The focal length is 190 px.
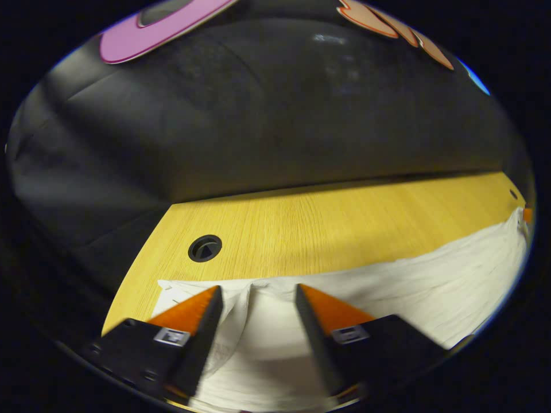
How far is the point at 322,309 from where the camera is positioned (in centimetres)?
9.7

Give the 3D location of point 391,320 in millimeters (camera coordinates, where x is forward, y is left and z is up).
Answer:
(65, -65, -69)

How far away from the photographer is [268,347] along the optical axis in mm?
133

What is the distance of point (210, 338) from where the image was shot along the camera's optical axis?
0.080m

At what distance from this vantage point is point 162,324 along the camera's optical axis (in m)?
0.069

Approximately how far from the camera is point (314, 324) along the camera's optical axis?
0.083 metres

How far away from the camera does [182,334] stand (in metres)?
0.060

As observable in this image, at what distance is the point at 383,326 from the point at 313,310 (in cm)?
4.7

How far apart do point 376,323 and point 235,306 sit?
0.157m

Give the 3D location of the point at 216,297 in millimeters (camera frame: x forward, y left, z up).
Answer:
(116, 43, -77)

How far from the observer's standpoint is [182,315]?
83 mm

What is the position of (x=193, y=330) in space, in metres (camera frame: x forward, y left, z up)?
(0.070, 0.042, -0.076)

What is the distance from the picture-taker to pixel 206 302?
10.6 centimetres

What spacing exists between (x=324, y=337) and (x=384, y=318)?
0.117ft

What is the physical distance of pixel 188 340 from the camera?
0.057 m

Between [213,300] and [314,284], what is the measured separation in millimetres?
124
